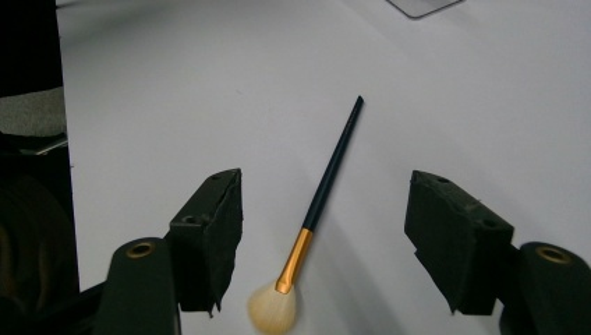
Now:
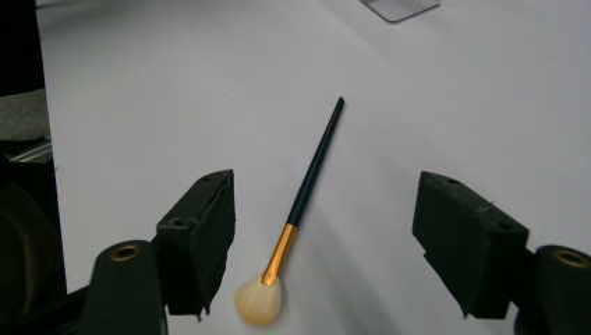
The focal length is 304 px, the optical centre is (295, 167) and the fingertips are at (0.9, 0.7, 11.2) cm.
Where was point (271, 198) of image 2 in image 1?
[286, 201]
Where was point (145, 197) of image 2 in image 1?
[158, 194]
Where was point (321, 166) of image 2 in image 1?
[339, 168]
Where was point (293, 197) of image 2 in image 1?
[309, 200]
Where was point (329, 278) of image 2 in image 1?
[342, 285]
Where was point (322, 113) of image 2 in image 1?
[341, 113]
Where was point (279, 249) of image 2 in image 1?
[294, 254]
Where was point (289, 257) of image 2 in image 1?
[304, 264]
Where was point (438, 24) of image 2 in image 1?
[463, 19]
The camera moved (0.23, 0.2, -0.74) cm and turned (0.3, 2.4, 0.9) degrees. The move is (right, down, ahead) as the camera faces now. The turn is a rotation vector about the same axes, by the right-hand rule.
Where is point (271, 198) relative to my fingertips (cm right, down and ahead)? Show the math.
Same point in image 1: (286, 201)
Lens distortion: small
Corrected for the turn = (286, 201) rotated by (-0.3, -2.4, -0.9) degrees = (274, 203)
Disparity in y = 203 − 198 = 5 px, too small to triangulate
Depth by eye ≈ 19.6 cm
Right of the camera = (x − centre x) × depth ÷ focal length = (271 − 295) × 19.6 ÷ 304 = -1.5 cm
Down from the camera = (y − centre y) × depth ÷ focal length = (198 − 167) × 19.6 ÷ 304 = 2.0 cm
From the fingertips = (right, down, depth) − fingertips = (-1.5, 2.0, 19.6) − (0.9, 0.7, 11.2) = (-2.4, 1.3, 8.4) cm
Between the fingers? no
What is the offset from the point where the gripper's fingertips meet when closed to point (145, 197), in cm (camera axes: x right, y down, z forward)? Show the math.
Same point in image 1: (158, 194)
Lens distortion: small
Corrected for the turn = (158, 194) rotated by (-0.3, -2.4, -0.9) degrees = (143, 198)
Disparity in x = 143 − 145 = -2 px, too small to triangulate
Depth by eye ≈ 21.0 cm
Right of the camera = (x − centre x) × depth ÷ focal length = (145 − 295) × 21.0 ÷ 304 = -10.4 cm
Down from the camera = (y − centre y) × depth ÷ focal length = (197 − 167) × 21.0 ÷ 304 = 2.1 cm
From the fingertips = (right, down, depth) − fingertips = (-10.4, 2.1, 21.0) − (0.9, 0.7, 11.2) = (-11.3, 1.4, 9.8) cm
Between the fingers? no
